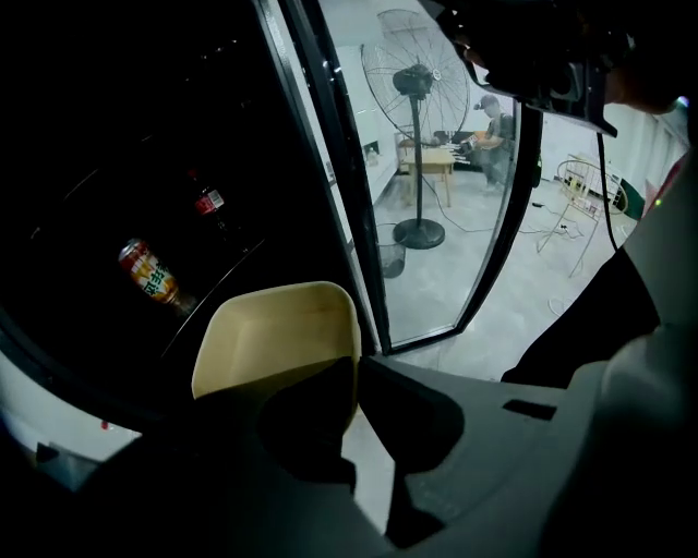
1. Need depth of the dark bottle from the camera. I need it in m. Just the number.
0.234
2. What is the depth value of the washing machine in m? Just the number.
washing machine not found
